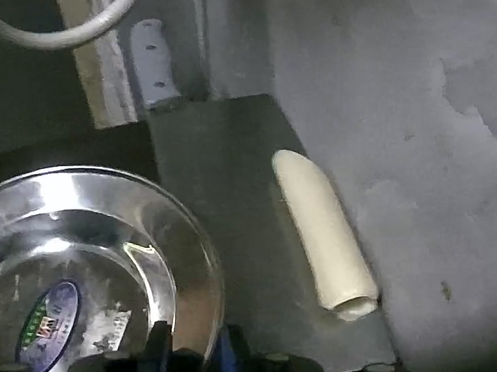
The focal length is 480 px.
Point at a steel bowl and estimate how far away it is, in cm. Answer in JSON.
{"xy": [59, 266], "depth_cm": 20.5}
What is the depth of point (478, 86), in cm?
10.1
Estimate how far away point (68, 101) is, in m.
0.976
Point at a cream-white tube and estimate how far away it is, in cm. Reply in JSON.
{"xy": [344, 280], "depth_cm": 17.9}
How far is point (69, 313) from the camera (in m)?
0.192
